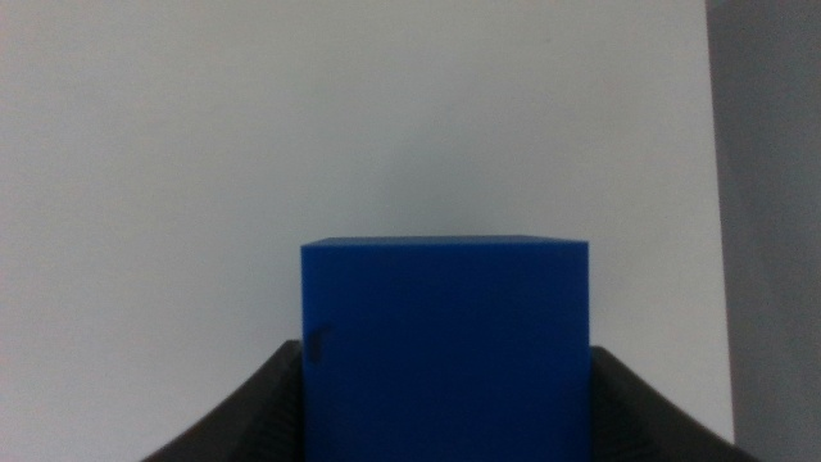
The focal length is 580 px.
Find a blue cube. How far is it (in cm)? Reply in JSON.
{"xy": [445, 322], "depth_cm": 10.1}
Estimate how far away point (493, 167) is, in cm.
17.1
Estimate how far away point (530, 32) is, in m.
0.170
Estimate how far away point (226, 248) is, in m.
0.177
